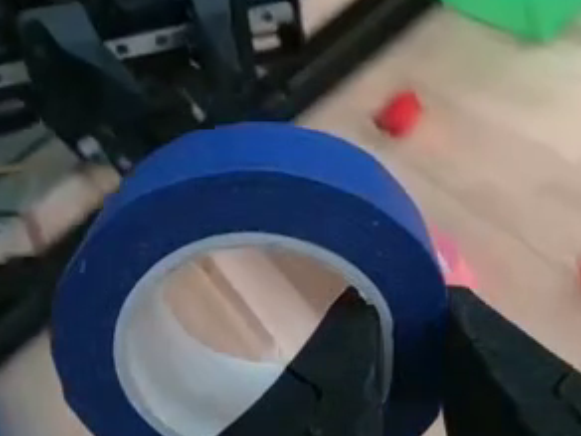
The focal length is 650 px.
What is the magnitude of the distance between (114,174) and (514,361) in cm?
62.5

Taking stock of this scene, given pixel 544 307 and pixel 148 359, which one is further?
pixel 544 307

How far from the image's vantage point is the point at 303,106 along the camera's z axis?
58.3 centimetres

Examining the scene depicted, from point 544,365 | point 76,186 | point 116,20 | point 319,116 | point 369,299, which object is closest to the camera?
point 544,365

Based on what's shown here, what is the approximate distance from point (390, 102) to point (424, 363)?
427 millimetres

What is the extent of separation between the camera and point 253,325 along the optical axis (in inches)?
17.83

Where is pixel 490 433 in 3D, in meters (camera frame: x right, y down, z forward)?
(0.023, 0.024, 0.071)

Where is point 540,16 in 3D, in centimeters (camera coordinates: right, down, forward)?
(18.9, -15.2, 46.8)

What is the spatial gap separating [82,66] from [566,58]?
0.35m

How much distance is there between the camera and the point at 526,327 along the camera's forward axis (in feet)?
1.16

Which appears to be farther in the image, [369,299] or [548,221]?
[548,221]

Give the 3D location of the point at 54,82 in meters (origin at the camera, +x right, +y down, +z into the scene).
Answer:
(-0.108, -0.063, 0.308)

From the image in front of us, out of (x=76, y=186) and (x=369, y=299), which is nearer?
(x=369, y=299)

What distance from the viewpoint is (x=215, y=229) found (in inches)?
3.76

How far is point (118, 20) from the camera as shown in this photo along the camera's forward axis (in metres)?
0.33

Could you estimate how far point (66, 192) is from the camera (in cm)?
68.6

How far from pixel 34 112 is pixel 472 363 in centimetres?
29.6

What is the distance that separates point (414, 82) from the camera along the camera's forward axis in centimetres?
53.7

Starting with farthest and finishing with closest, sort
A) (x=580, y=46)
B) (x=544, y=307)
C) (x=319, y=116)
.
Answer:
(x=319, y=116), (x=580, y=46), (x=544, y=307)

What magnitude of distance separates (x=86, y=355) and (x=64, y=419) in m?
0.42

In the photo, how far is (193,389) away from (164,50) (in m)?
0.26

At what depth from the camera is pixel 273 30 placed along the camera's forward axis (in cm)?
36.0

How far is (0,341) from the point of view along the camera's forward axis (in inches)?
22.01
